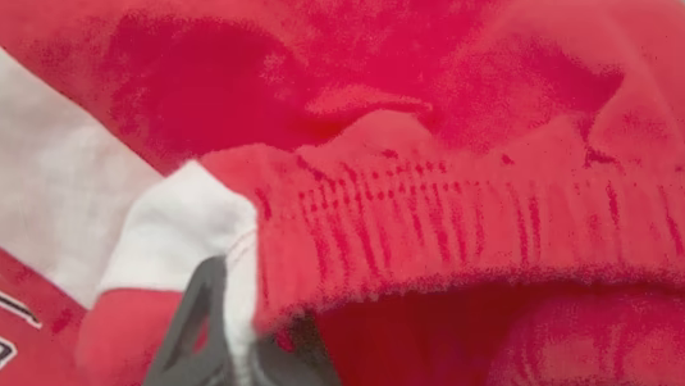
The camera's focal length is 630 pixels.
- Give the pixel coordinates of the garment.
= x=418, y=71
